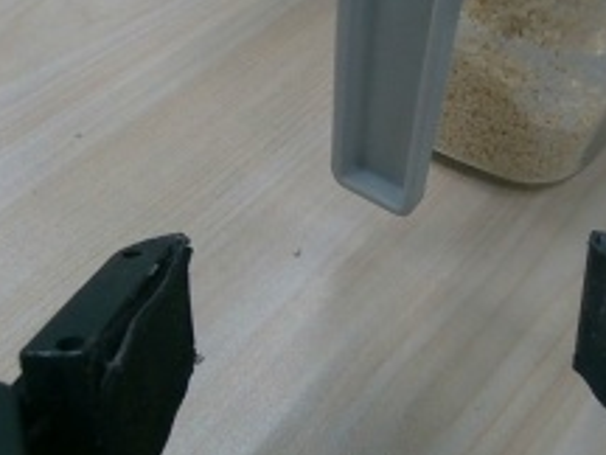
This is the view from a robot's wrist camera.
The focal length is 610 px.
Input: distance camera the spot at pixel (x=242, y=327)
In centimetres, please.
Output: approximately 14.9 centimetres
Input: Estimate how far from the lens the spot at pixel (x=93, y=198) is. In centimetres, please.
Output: approximately 17.5 centimetres
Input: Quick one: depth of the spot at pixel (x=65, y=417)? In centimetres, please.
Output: approximately 6.6 centimetres
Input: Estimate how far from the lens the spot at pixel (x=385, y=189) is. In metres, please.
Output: approximately 0.135 metres
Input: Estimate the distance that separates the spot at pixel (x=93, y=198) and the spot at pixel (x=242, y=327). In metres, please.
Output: approximately 0.061 metres
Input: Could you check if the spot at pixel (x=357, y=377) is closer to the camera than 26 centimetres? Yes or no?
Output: yes
